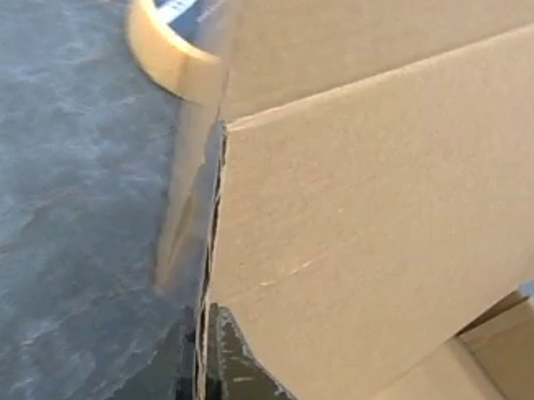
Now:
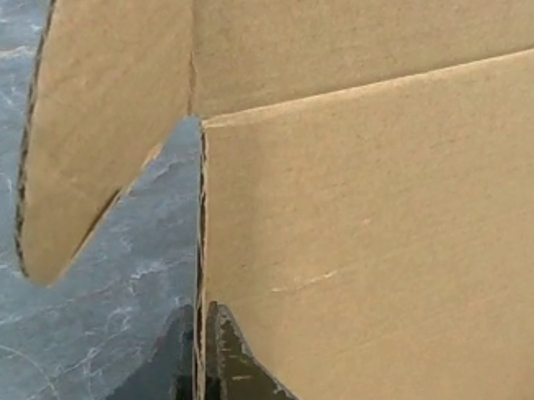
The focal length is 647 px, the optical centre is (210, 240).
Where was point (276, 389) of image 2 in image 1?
on the gripper
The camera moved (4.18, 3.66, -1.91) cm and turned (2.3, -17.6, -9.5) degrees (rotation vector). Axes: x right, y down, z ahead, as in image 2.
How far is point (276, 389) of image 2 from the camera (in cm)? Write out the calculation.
Match in image 1: it moves with the camera, so can't triangulate
Depth ~ 9.7 cm
